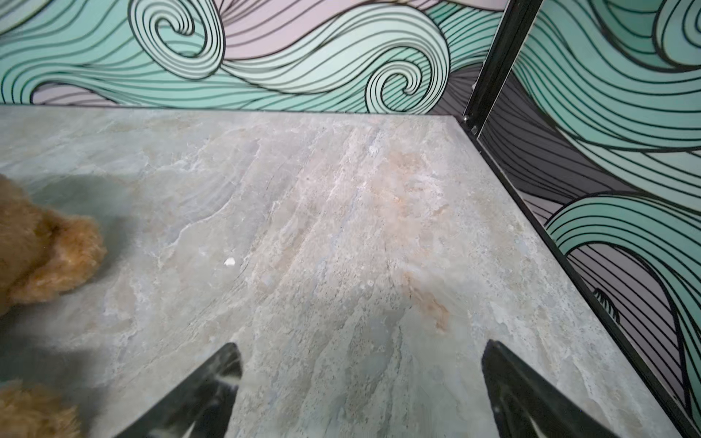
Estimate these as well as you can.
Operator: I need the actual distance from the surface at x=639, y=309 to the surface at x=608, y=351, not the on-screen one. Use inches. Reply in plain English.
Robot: My estimate is 3.9 in.
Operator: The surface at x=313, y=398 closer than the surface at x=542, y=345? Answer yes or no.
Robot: Yes
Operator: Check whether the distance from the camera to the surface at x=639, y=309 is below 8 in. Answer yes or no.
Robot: No
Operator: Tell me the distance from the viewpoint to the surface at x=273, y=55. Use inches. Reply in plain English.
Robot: I'd estimate 14.7 in.
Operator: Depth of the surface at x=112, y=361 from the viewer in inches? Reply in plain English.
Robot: It's 6.4 in away.
